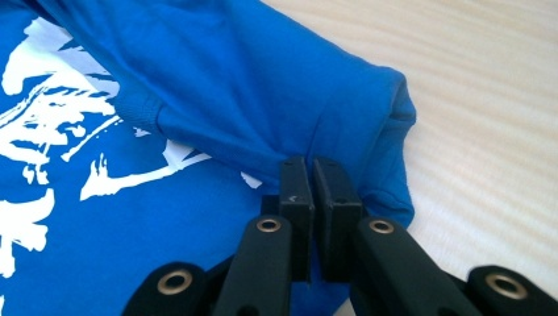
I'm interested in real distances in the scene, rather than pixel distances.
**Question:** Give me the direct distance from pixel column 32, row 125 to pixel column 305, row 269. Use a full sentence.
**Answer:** Pixel column 32, row 125 and pixel column 305, row 269 sit about 14.2 centimetres from each other.

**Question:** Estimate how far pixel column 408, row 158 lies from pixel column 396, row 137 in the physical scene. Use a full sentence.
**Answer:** The distance from pixel column 396, row 137 to pixel column 408, row 158 is 1.8 centimetres.

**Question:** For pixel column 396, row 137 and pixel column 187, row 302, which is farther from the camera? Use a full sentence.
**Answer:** Comparing pixel column 187, row 302 and pixel column 396, row 137, the more distant object is pixel column 396, row 137.

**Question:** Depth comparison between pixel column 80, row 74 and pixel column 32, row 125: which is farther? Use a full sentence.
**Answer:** In terms of distance to the camera, between pixel column 80, row 74 and pixel column 32, row 125 the larger belongs to pixel column 80, row 74.

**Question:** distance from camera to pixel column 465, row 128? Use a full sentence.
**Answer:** The depth of pixel column 465, row 128 is 13.0 centimetres.

